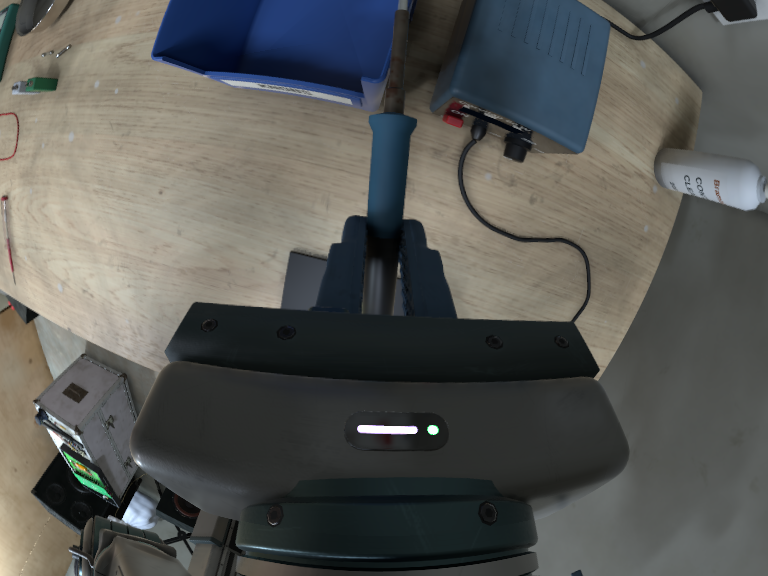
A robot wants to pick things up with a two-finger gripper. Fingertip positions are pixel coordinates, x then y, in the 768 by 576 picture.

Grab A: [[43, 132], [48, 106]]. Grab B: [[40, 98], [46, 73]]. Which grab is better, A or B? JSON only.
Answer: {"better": "B", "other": "misses"}

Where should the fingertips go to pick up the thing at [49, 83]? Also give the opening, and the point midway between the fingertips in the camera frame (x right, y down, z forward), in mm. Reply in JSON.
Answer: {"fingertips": [[42, 99], [48, 71]], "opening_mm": 39, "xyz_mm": [-444, -266, 172]}

